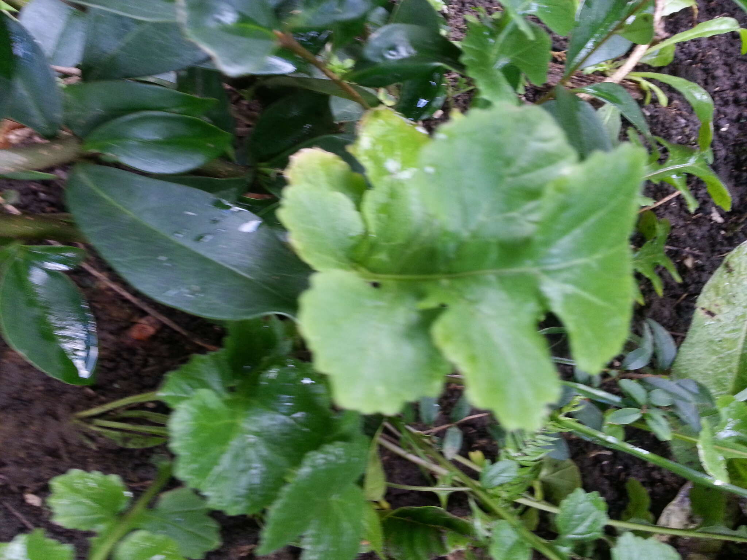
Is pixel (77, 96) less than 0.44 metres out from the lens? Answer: yes
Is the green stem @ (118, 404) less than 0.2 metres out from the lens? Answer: no
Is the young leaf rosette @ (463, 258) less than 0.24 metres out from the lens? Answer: yes
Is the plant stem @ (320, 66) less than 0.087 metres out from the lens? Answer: no
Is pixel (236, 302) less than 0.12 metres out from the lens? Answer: no
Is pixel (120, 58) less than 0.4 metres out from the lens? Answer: yes
